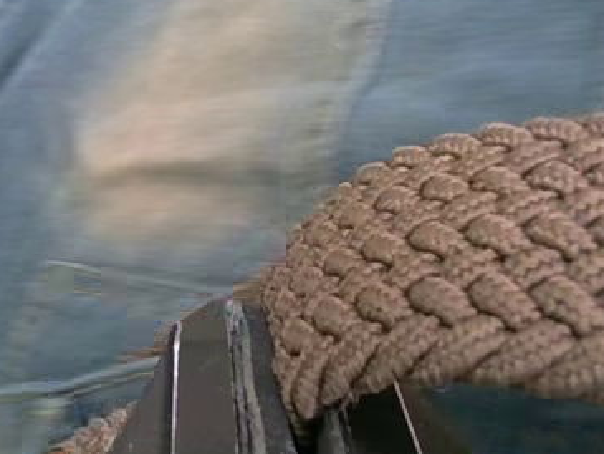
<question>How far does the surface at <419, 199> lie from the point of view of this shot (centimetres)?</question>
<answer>7 cm or so.</answer>
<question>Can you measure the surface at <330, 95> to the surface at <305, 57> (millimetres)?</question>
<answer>Approximately 19 mm.</answer>
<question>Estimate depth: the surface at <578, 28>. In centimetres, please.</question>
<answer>The surface at <578, 28> sits about 15 cm away.</answer>
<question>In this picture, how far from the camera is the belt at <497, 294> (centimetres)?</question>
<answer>I'd estimate 6 cm.</answer>
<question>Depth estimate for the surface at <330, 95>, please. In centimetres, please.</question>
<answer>Roughly 18 cm.</answer>
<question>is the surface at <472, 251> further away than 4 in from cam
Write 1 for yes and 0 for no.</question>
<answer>0</answer>
